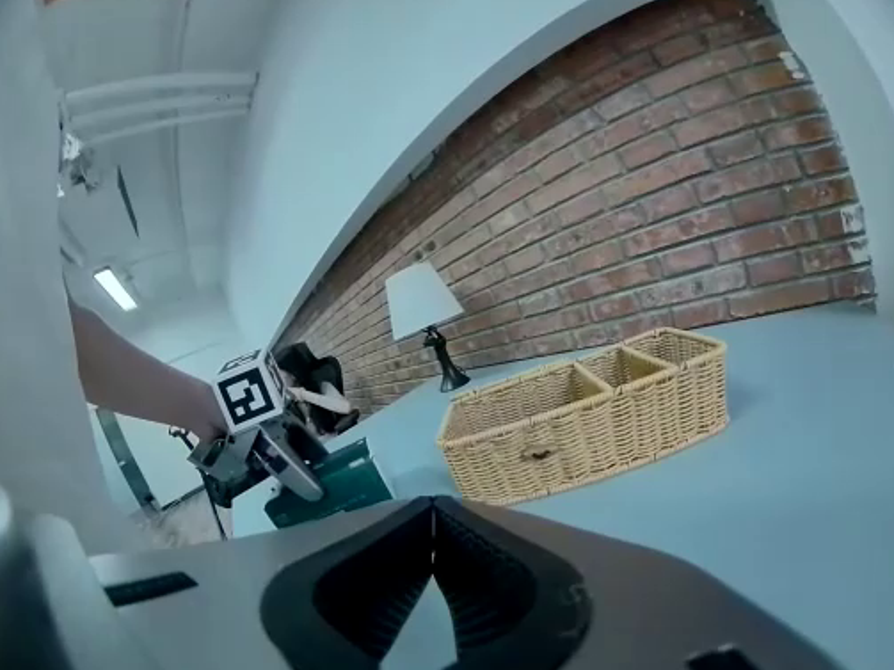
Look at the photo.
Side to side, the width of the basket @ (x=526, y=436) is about 16.0 centimeters.
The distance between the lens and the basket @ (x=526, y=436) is 23.7 centimeters.
